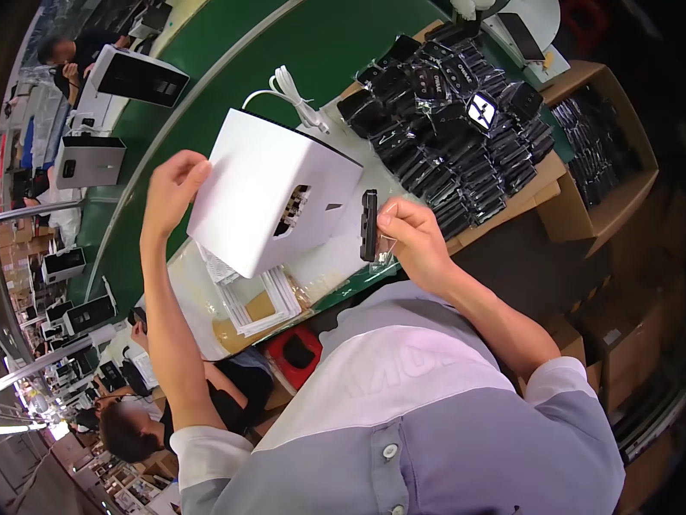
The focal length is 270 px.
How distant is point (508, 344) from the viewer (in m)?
0.304

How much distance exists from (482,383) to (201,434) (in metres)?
0.304

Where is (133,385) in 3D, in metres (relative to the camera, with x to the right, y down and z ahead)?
(-1.379, 0.857, 1.203)

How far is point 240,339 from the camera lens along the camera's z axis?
790mm

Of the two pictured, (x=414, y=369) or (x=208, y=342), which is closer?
(x=414, y=369)

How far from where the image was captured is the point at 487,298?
0.983 ft

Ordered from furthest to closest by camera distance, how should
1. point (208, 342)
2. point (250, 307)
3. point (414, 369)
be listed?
point (208, 342) → point (250, 307) → point (414, 369)

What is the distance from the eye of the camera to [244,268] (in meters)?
0.340

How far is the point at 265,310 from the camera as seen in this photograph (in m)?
0.753

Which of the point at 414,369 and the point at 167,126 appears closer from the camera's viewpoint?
the point at 414,369

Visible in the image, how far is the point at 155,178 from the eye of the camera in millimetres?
276

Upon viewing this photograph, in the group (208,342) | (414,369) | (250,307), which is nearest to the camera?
(414,369)

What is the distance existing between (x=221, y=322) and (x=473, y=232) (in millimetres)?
821

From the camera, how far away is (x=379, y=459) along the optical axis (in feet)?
0.484

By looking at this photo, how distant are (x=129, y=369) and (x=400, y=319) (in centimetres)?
178.7

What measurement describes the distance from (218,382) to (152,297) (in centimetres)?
73.5

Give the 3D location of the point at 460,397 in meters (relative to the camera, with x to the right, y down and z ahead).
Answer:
(0.097, 0.112, 0.178)

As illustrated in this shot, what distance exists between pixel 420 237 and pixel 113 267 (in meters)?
1.637

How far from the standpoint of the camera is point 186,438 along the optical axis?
0.708 feet

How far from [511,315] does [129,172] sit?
1.389m

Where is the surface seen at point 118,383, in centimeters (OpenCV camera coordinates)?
(-165.1, 93.8, 127.1)

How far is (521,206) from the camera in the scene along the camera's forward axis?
0.511 m
